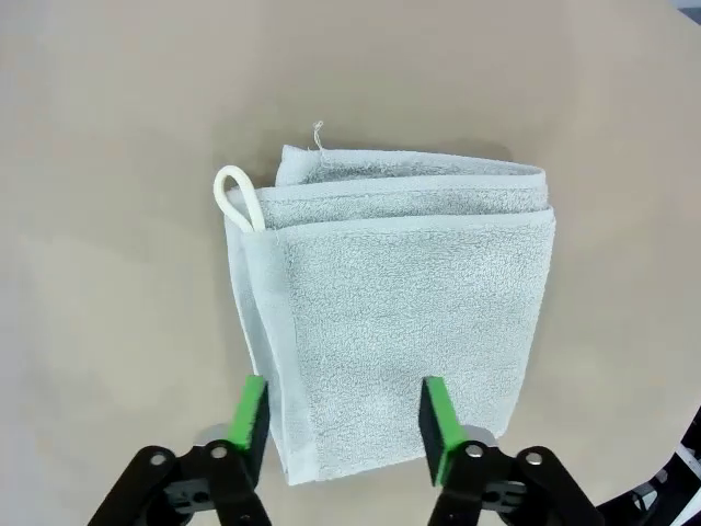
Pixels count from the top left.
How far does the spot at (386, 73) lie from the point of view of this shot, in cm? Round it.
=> Close to 18 cm.
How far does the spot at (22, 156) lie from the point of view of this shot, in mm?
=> Depth: 163 mm.
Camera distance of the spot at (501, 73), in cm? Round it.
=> The spot at (501, 73) sits about 19 cm away.
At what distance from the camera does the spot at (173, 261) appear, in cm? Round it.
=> 20 cm, roughly.
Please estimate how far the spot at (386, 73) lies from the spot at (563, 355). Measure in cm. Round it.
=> The distance is about 24 cm.
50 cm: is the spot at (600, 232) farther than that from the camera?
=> no
